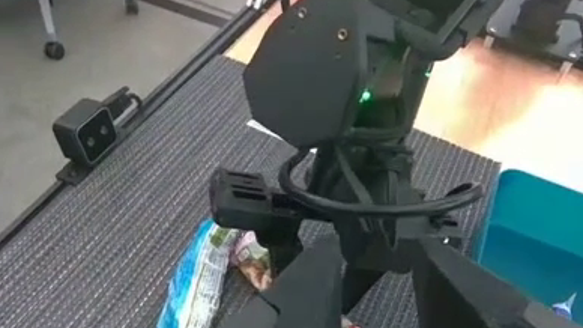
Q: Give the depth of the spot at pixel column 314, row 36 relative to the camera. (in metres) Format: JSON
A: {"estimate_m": 0.241}
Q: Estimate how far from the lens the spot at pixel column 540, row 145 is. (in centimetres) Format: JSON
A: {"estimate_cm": 53.7}
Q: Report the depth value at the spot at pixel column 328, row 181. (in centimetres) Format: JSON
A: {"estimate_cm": 29.8}
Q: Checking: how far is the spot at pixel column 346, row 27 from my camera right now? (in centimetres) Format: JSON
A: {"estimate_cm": 23.3}
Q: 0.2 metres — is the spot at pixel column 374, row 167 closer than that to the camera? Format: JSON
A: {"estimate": false}
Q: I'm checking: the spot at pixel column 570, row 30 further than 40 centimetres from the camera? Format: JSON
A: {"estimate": true}
